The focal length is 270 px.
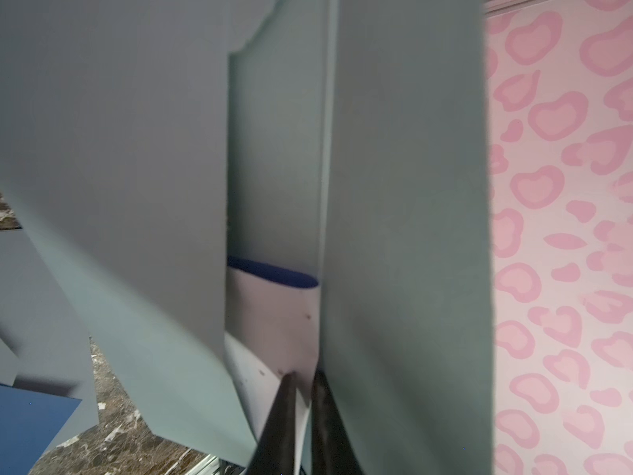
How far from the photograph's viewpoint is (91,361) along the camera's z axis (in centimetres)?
28.5

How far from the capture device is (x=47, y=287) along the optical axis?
0.246 meters

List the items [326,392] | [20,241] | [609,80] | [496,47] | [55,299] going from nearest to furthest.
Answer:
[326,392], [20,241], [55,299], [609,80], [496,47]

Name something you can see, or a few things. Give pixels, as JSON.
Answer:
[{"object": "opened grey-green envelope", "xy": [407, 205]}, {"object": "white letter paper", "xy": [270, 321]}]

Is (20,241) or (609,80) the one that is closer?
(20,241)

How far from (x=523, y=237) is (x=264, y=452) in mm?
593

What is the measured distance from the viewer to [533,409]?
53.4 centimetres

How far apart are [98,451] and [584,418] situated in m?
0.758

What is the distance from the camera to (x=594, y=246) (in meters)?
0.451

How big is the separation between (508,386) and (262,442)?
2.214 ft

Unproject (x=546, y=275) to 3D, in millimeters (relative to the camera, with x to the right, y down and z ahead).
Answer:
(411, 63, 493)

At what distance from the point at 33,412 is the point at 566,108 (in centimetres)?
79.3

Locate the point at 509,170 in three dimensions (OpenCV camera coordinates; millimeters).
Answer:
(353, -115, 503)

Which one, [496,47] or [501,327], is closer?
[496,47]

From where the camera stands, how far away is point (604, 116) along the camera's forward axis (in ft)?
1.386

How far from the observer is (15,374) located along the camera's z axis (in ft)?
0.780

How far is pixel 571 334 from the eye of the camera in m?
0.484

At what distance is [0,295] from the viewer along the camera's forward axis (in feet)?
0.729
